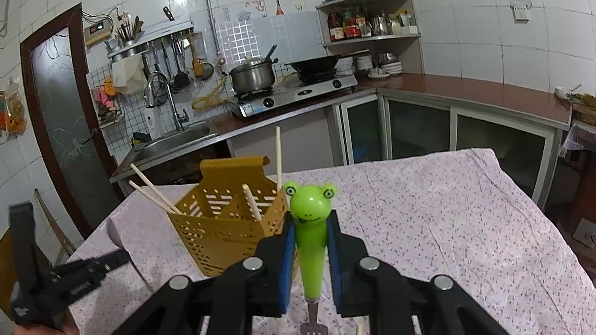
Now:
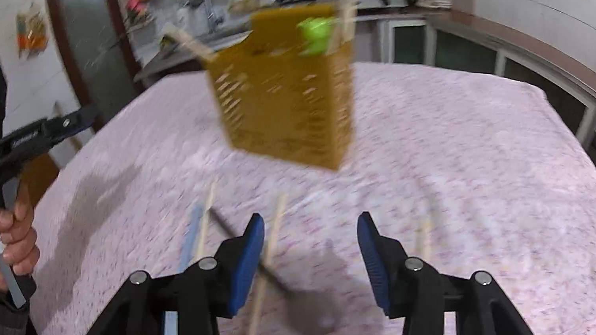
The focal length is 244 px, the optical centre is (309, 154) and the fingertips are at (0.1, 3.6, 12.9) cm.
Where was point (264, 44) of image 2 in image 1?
[213, 191]
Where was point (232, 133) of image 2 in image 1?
[201, 265]
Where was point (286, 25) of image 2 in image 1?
[227, 177]
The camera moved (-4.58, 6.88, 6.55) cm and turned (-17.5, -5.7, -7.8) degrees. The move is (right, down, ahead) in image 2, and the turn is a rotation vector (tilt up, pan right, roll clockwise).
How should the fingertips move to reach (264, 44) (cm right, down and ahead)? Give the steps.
Same point in image 1: (213, 191)
Lens distortion: too large to triangulate
Depth ≈ 28.4 cm
Right of the camera ≈ -5.7 cm
Down from the camera ≈ -13.9 cm
From the fingertips = (right, down, depth) - fingertips = (-5.7, -13.9, 28.4) - (0.1, 3.6, 12.9) = (-5.8, -17.5, 15.5) cm
Would closing now pinch that exact spot? no
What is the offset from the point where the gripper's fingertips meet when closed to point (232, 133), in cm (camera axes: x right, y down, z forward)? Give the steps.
Same point in image 1: (201, 265)
Lens distortion: too large to triangulate
Depth ≈ 30.0 cm
Right of the camera ≈ -9.8 cm
Down from the camera ≈ -2.7 cm
From the fingertips = (right, down, depth) - fingertips = (-9.8, -2.7, 30.0) - (0.1, 3.6, 12.9) = (-9.9, -6.3, 17.1) cm
Would closing now pinch that exact spot? no
